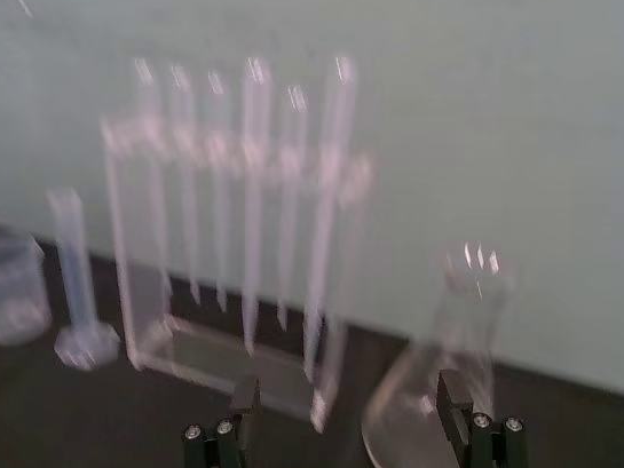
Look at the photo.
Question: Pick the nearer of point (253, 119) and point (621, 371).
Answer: point (253, 119)

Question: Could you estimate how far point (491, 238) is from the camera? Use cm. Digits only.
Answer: 61.0

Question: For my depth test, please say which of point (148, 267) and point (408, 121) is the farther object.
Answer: point (408, 121)

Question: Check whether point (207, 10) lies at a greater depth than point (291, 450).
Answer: Yep.

